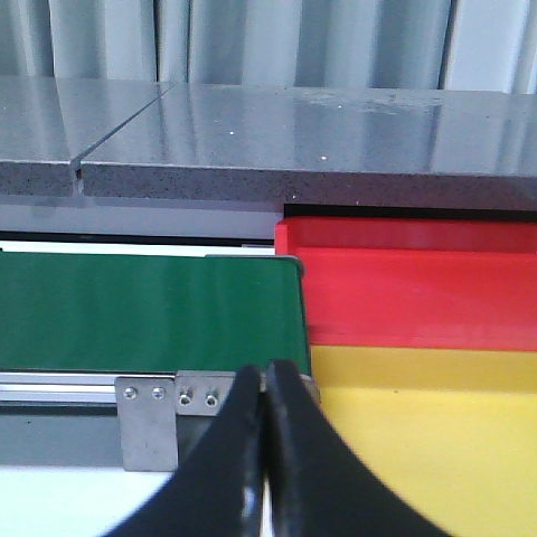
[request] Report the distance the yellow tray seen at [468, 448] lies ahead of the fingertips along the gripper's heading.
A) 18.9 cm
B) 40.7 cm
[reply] A
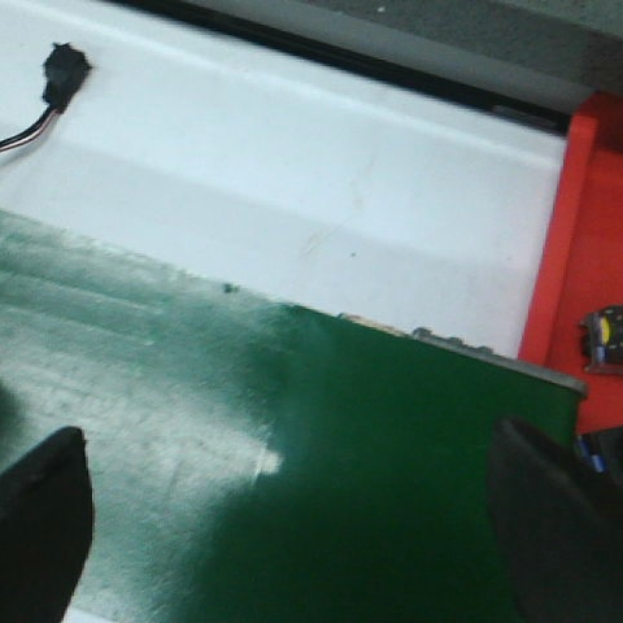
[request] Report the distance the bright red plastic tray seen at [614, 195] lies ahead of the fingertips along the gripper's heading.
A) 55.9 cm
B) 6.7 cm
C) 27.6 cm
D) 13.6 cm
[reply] C
